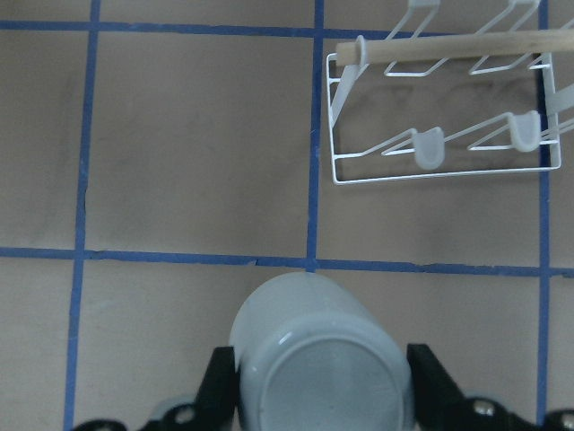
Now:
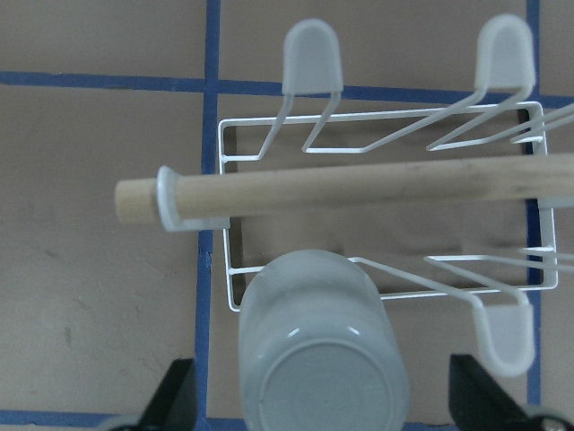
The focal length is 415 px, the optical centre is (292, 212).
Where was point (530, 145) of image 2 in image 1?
[541, 72]
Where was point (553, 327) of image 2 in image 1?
[558, 198]
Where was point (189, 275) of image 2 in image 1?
[304, 161]
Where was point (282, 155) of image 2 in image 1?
[368, 80]
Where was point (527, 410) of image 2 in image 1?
[540, 256]
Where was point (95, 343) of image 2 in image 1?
[241, 207]
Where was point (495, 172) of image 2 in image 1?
[520, 36]
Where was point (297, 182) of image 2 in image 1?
[423, 42]
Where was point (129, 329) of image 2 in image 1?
[264, 198]
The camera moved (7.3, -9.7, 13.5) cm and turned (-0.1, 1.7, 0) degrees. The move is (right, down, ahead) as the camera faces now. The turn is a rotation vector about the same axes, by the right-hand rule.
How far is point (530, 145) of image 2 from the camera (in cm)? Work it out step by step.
Match in image 1: (541, 72)
Lens distortion: small
Corrected for the turn = (541, 72) rotated by (0.1, -1.7, 0) degrees = (525, 74)
Disparity in y = 74 - 145 = -71 px
Pixels from centre = 74 - 212 = -138 px
Depth = (focal length · move down - pixels from centre · move ahead) / disparity = (415 · (-9.7) - (-138) · 13.5) / (-71) = (-4025.5 - (-1863)) / (-71) = -2162.5 / (-71) = 30.5 cm
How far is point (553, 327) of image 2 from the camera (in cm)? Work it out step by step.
Match in image 1: (558, 198)
Lens distortion: small
Corrected for the turn = (558, 198) rotated by (0.1, -1.7, 0) degrees = (541, 198)
Disparity in y = 198 - 327 = -129 px
Pixels from centre = 198 - 212 = -14 px
Depth = (focal length · move down - pixels from centre · move ahead) / disparity = (415 · (-9.7) - (-14) · 13.5) / (-129) = (-4025.5 - (-189)) / (-129) = -3836.5 / (-129) = 29.7 cm
